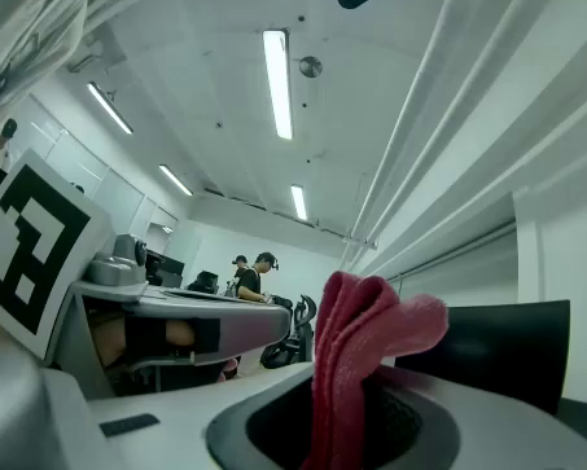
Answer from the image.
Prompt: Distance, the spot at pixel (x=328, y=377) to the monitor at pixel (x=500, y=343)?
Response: Approx. 17.2 in

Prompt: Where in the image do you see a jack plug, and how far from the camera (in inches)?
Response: This photo doesn't show any jack plug.

